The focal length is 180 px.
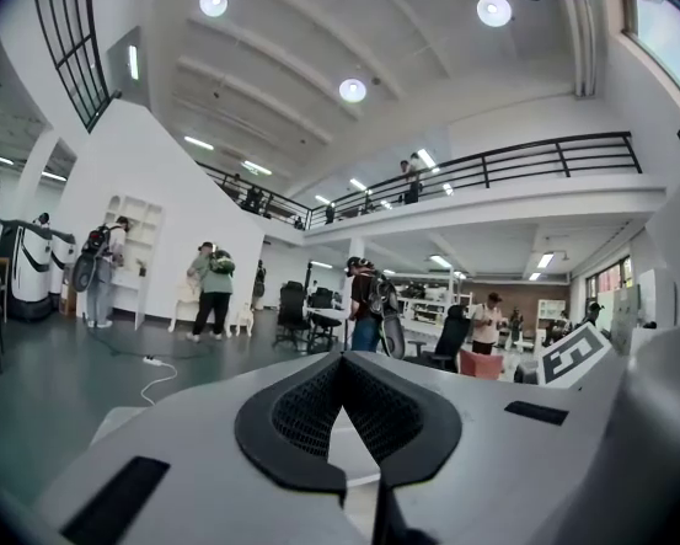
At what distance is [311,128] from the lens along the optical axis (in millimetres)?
5421

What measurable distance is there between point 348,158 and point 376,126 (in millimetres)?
1357

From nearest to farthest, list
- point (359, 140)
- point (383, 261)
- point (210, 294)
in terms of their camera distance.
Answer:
point (210, 294)
point (359, 140)
point (383, 261)

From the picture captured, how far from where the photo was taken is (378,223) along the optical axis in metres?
4.071

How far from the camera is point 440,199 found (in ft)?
9.784

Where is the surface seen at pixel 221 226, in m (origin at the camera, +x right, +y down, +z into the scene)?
(-2.369, -0.892, 3.288)

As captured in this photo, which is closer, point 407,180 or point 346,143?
point 407,180

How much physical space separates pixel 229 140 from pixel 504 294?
519.84 inches

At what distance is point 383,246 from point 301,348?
3.892 meters

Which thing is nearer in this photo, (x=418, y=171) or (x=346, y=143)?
(x=418, y=171)

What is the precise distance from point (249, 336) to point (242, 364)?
1.212 metres

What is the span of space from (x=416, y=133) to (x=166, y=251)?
6.100 meters

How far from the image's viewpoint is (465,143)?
2.996 m

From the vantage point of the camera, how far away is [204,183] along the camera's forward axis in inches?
116.02

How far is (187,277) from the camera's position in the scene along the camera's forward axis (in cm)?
283.1

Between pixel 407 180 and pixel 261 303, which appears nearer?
pixel 407 180

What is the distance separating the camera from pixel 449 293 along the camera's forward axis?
2814 mm

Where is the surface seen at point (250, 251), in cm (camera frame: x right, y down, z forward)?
(-192.2, -43.5, 373.0)

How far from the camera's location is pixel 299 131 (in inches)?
223.39

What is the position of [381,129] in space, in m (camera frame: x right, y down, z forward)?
(1.249, -4.191, 4.550)

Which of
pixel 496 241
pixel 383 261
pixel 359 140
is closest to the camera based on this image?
pixel 496 241

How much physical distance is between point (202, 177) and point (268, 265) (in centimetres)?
403.3

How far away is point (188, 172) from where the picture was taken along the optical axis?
2697 millimetres
